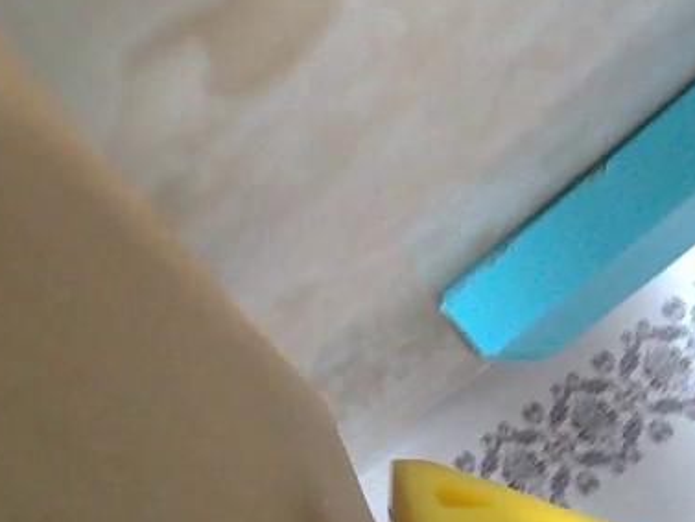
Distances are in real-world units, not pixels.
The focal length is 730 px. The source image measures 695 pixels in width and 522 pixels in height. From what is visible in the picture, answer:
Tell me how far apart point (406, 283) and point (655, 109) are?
107 millimetres

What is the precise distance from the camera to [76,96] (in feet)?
0.309

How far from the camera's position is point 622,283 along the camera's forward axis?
1.012ft

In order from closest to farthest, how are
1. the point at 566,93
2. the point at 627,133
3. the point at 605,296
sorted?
the point at 566,93 < the point at 627,133 < the point at 605,296

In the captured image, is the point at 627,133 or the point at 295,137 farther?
the point at 627,133

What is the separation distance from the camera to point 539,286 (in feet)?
0.872

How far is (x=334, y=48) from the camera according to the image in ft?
0.387

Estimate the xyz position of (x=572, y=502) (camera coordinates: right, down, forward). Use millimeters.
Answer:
(151, 162, 500)

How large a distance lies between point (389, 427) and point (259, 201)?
1.162 feet

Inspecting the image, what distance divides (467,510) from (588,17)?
0.411 feet

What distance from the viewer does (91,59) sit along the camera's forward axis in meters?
0.090

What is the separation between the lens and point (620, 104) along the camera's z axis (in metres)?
0.225

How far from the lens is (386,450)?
21.24 inches

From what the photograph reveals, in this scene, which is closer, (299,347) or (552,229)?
(299,347)

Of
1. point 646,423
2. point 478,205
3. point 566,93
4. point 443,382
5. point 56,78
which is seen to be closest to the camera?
point 56,78

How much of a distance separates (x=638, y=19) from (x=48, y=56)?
149 millimetres

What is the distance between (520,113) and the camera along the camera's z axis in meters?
0.186

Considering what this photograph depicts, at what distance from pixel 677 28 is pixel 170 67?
0.159m

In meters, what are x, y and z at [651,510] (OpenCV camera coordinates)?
(0.199, 0.162, 0.485)

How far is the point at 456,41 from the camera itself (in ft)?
0.454

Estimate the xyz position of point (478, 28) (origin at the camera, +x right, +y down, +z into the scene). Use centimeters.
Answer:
(2.5, -4.5, 14.0)
